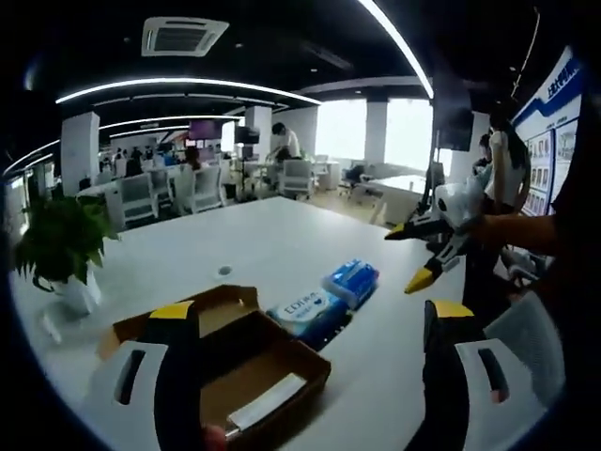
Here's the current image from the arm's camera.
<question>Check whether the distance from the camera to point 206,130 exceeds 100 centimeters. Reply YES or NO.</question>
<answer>YES.</answer>
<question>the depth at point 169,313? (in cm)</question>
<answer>About 7.7 centimeters.</answer>
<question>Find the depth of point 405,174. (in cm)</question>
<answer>About 416.1 centimeters.</answer>
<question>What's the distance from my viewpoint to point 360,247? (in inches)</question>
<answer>About 28.3 inches.</answer>
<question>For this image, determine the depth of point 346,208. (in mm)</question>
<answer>About 3873 millimeters.</answer>
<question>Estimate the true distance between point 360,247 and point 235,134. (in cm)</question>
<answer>About 349.0 centimeters.</answer>
